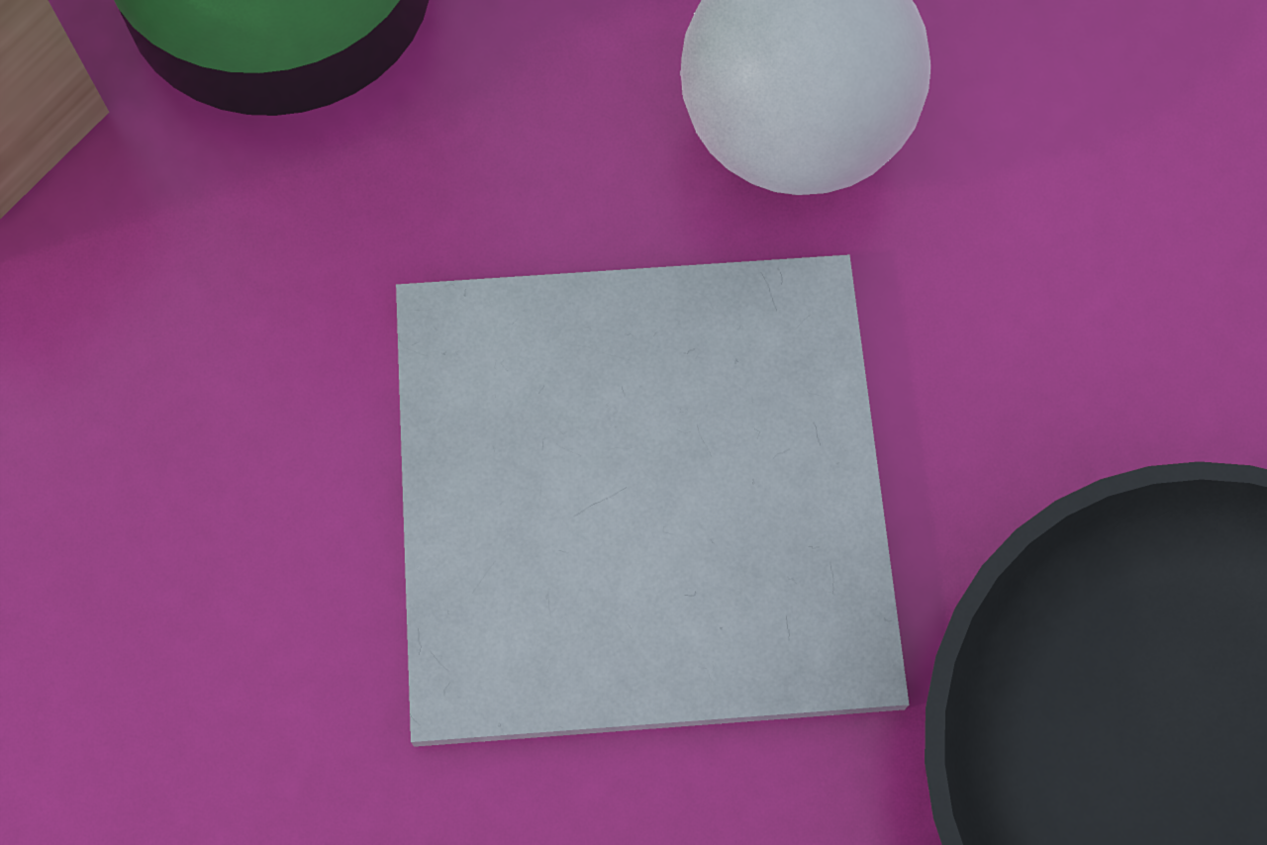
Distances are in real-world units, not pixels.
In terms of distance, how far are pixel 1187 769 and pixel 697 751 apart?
0.256ft

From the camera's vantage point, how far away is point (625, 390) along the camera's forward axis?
0.291m

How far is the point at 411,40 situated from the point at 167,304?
68 mm

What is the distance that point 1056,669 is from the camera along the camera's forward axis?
10.85 inches

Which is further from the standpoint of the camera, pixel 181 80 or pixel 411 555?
pixel 181 80

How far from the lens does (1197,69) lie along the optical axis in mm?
319

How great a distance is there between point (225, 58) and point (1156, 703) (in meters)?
0.191

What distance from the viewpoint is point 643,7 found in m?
0.323

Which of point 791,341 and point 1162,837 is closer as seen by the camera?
point 1162,837

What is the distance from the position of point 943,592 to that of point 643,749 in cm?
5.7

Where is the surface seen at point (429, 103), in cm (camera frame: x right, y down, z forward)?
(-3.8, -5.9, 31.5)

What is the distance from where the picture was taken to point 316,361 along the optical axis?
0.976 ft

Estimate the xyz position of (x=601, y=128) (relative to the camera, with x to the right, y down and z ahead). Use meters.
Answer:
(-0.006, -0.054, 0.314)

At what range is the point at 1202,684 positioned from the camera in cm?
27.6

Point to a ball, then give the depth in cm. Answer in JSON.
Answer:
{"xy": [805, 87], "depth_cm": 27.4}

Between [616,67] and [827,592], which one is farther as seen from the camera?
[616,67]

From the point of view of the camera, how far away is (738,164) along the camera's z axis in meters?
0.289

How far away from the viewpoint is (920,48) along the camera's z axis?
28.2 cm
